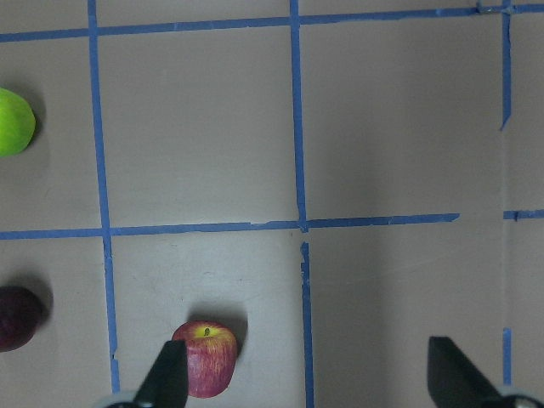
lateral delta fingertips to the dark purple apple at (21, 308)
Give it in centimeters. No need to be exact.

left by 30 cm

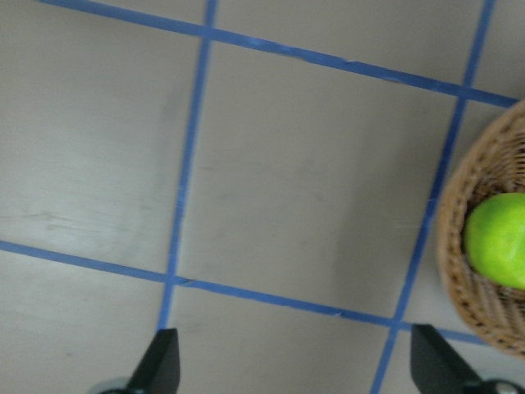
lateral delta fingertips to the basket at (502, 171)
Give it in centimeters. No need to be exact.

right by 21 cm

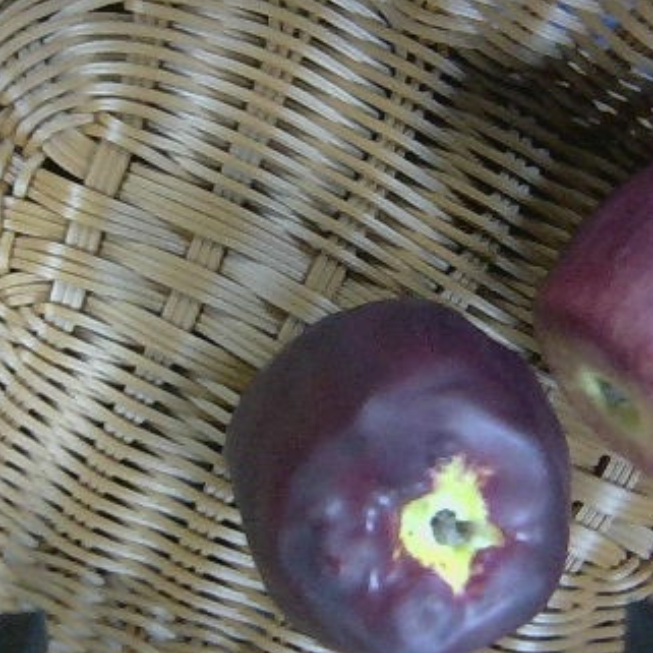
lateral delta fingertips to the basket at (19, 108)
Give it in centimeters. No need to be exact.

left by 7 cm

